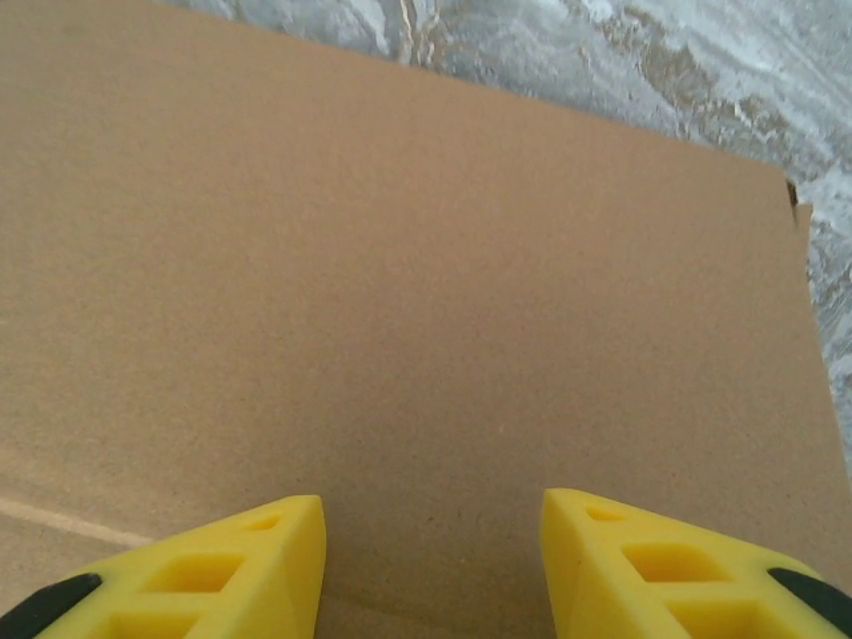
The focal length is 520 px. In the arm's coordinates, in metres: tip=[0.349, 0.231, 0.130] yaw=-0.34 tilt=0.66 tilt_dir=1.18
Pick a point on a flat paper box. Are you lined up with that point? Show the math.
Flat paper box: pixel (400, 265)
Spot straight below the gripper: (430, 504)
Error right in the image ~ -0.007 m
Error up in the image ~ 0.058 m
Image right, in the arm's axes = (cos(yaw), sin(yaw)) = (cos(-0.34), sin(-0.34)) = (0.943, -0.333)
Image up, in the arm's axes = (-sin(yaw), cos(yaw)) = (0.333, 0.943)
Move = error right * image right + error up * image up = -0.007 * (0.943, -0.333) + 0.058 * (0.333, 0.943) = (0.013, 0.057) m
Target = tip + move = (0.349, 0.231) + (0.013, 0.057) = (0.362, 0.288) m
Length of the move = sqrt(0.013**2 + 0.057**2) = 0.058 m
Lined up (within 0.02 m)? 0.058 >= 0.02, so no
